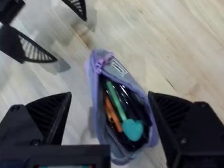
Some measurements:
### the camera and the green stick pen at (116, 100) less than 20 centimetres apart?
No.

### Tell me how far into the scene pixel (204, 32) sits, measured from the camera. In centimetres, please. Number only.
37.2

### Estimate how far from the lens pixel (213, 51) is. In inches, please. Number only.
14.4

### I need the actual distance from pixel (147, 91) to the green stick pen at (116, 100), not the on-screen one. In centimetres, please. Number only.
7.8

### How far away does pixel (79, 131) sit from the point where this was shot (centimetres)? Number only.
37.7

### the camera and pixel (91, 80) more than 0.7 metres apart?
No.

